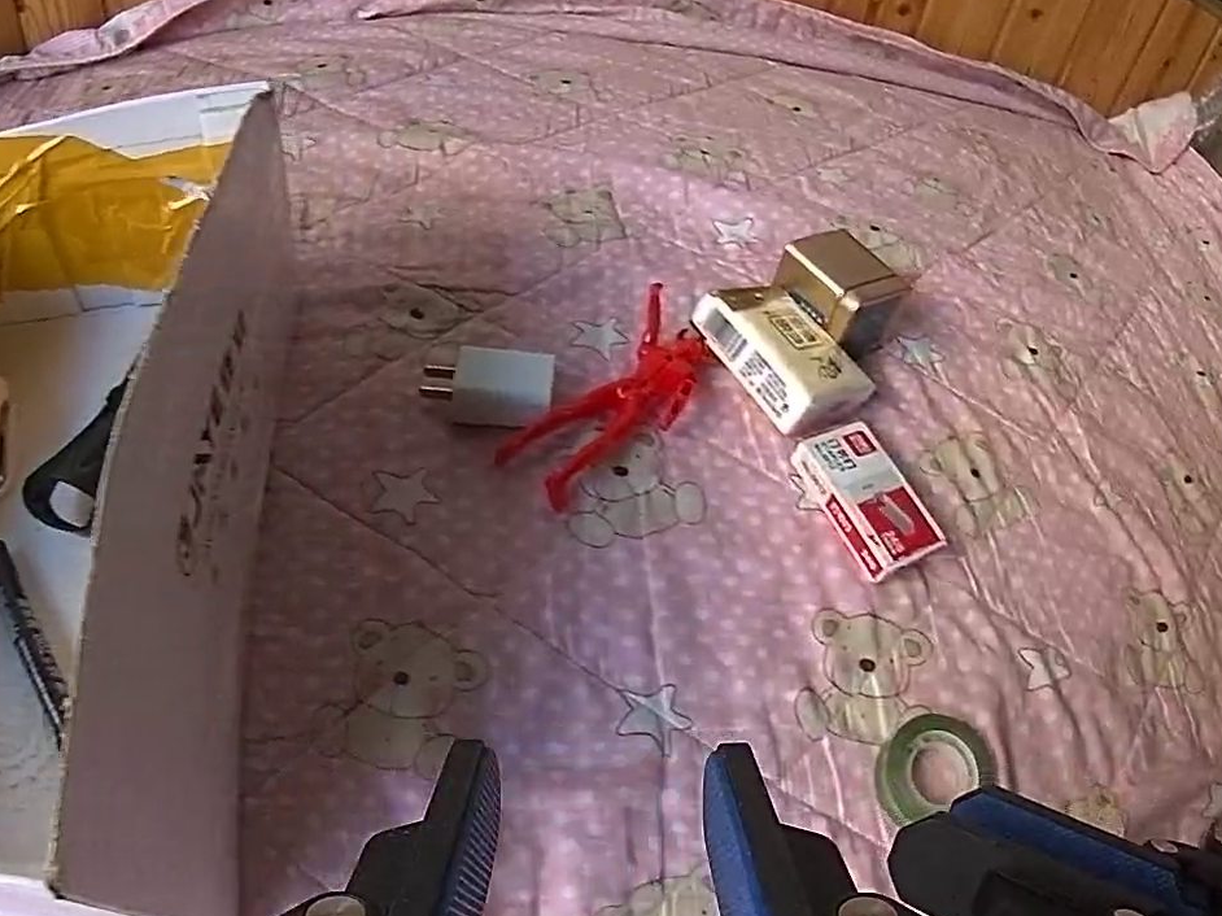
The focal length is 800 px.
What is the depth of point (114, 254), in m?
0.32
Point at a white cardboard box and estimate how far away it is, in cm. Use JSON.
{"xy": [171, 562], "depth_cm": 19.7}
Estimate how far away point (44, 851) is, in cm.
22.0
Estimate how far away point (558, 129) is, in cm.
47.4
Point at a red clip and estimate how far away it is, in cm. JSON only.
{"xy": [619, 406], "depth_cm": 34.6}
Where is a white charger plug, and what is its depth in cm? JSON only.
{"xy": [485, 387], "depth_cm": 32.5}
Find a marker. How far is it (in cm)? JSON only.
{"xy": [25, 642], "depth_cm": 24.5}
